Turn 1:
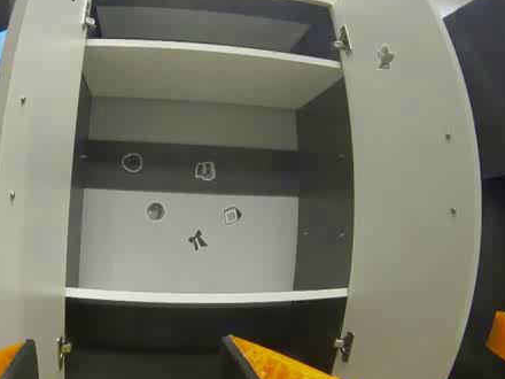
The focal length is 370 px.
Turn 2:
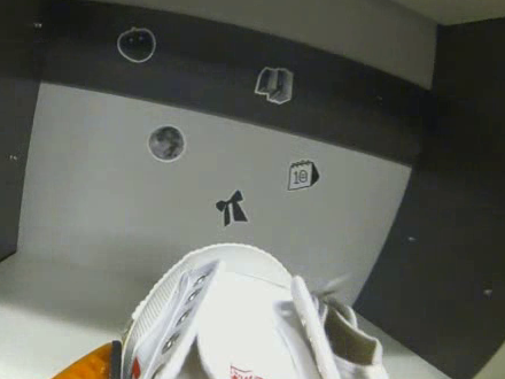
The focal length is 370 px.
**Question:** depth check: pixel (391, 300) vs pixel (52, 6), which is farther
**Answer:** Probably pixel (391, 300).

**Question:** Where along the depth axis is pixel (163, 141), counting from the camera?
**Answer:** Around 36 cm.

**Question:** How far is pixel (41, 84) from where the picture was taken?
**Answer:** Close to 31 cm.

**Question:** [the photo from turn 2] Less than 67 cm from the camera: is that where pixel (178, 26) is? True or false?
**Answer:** True.

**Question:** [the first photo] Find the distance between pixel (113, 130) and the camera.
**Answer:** 70 cm, roughly.

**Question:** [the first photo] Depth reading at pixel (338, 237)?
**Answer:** Pixel (338, 237) sits about 62 cm away.

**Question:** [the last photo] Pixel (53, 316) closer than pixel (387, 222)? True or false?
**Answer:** True.

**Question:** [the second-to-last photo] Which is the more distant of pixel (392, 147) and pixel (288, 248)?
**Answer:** It's pixel (288, 248).

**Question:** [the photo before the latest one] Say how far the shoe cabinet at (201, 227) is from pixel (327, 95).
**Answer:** Just about 39 cm.

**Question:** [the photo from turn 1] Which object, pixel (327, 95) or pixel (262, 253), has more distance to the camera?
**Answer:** Pixel (262, 253) is deeper.

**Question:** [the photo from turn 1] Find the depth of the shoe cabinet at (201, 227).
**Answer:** 75 cm, roughly.

